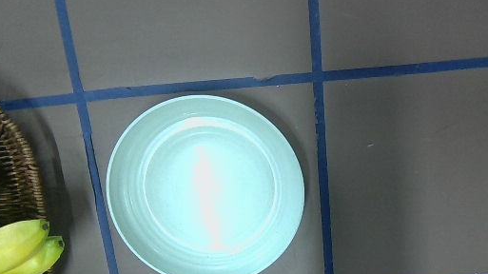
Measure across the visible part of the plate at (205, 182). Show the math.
Real size ≈ 19.7 cm
Edge pixels: (107, 190), (303, 190)
Apparent size = 303 − 107 = 196 px
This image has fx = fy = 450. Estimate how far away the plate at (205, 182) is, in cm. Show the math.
Depth = focal length × real size ÷ apparent size = 450 × 19.7 ÷ 196 = 45.2 cm
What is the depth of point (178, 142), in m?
0.449
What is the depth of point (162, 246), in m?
0.472
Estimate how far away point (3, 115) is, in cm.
40.7
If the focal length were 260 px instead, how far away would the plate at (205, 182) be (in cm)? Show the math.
Depth = focal length × real size ÷ apparent size = 260 × 19.7 ÷ 196 = 26.1 cm
